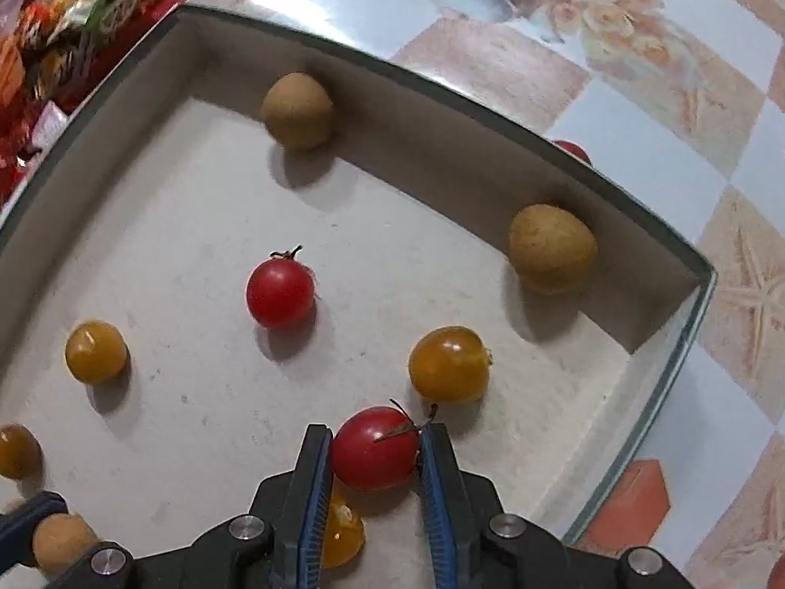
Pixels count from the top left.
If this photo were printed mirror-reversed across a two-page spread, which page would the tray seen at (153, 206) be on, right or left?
right
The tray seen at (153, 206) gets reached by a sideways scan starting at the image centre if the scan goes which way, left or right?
left
